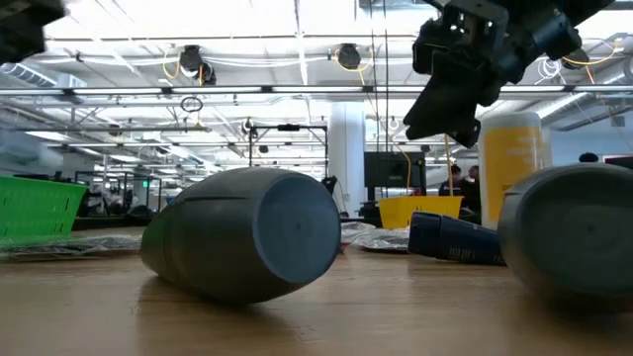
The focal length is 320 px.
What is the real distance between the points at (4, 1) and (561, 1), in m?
0.51
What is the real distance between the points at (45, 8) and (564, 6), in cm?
48.8
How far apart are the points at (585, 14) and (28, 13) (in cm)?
52.8
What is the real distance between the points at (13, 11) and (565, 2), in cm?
53.9
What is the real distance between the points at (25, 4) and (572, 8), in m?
0.50
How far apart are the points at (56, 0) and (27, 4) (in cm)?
2.2
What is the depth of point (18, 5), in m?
0.24
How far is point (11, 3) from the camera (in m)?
0.22
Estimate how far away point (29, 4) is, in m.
0.22
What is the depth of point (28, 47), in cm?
30.0
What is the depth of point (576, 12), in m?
0.35
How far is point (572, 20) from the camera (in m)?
0.36
